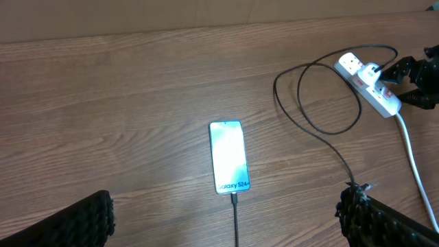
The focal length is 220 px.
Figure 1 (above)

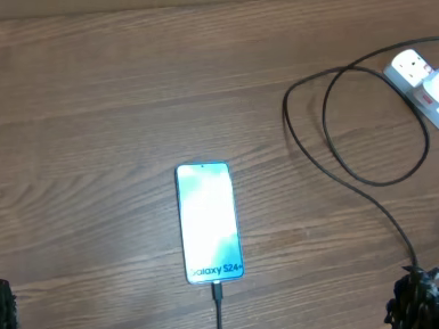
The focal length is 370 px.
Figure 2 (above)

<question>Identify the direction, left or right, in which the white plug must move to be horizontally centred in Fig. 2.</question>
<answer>left</answer>
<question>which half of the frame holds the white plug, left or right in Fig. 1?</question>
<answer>right</answer>
